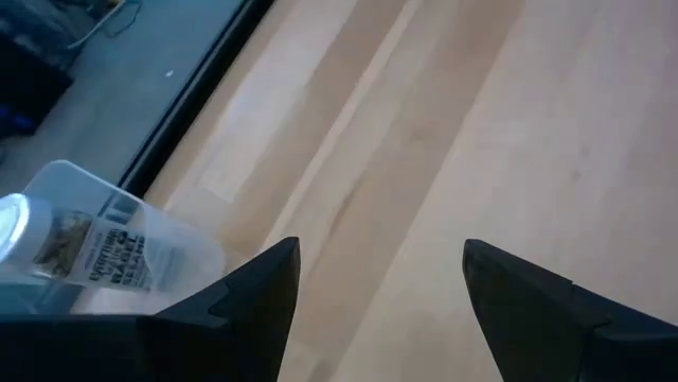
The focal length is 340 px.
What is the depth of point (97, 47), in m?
2.282
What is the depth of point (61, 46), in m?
2.334
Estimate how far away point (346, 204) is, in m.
0.249
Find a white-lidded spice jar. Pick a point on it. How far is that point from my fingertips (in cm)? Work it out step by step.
Where the fingertips would meet: pixel (374, 254), depth: about 11.0 cm
White-lidded spice jar: pixel (71, 247), depth: about 20.3 cm
Forward = object depth - fingertip depth = 20.3 - 11.0 = 9.3 cm
Right of the fingertips: about -17.2 cm
Down from the fingertips: about 1.3 cm
Distance = sqrt(forward^2 + right^2 + down^2) = sqrt(9.3^2 + (-17.2)^2 + 1.3^2) = 19.6 cm
